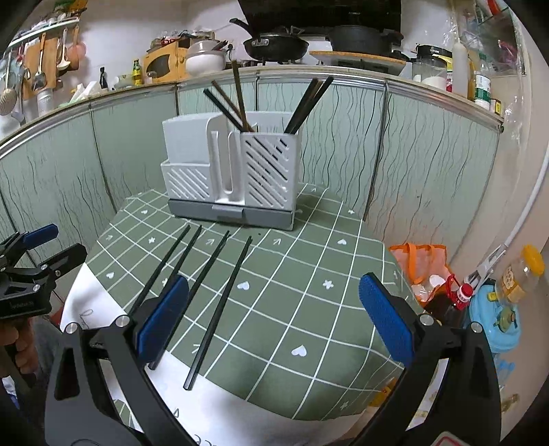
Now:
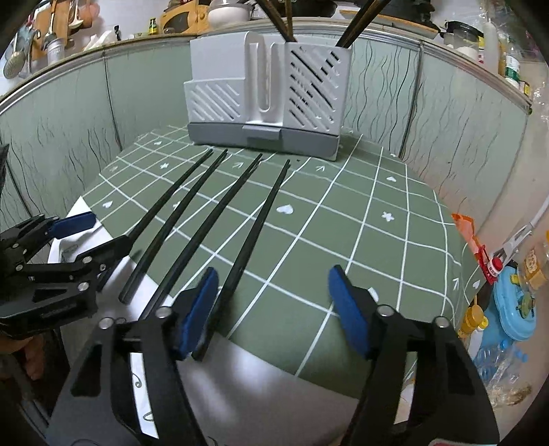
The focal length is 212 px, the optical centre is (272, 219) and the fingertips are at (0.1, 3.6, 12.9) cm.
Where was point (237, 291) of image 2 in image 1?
[209, 348]
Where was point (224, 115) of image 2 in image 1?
[197, 194]
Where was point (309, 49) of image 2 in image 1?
[261, 138]
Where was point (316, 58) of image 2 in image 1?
[267, 146]
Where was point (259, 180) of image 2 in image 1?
[226, 258]
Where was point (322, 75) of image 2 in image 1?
[273, 161]
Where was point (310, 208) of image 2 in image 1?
[262, 283]
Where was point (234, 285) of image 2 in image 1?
[207, 344]
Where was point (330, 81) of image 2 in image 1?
[280, 166]
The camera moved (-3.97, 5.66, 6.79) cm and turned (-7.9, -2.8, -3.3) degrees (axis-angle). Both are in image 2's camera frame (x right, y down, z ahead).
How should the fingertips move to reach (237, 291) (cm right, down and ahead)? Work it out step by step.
Match in image 1: (209, 348)
Lens distortion: too large to triangulate
Estimated depth ~ 14.0 cm
Right of the camera ~ -2.4 cm
Down from the camera ~ 5.0 cm
From the fingertips = (right, down, depth) - fingertips = (-2.4, 5.0, 14.0) - (0.1, 3.6, 12.9) = (-2.5, 1.4, 1.1) cm
Between the fingers? maybe
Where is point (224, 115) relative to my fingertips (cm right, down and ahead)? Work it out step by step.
Match in image 1: (197, 194)
Lens distortion: too large to triangulate
Estimated depth ~ 28.0 cm
Right of the camera ~ -7.0 cm
Down from the camera ~ -15.4 cm
From the fingertips = (right, down, depth) - fingertips = (-7.0, -15.4, 28.0) - (0.1, 3.6, 12.9) = (-7.1, -19.0, 15.1) cm
Between the fingers? no
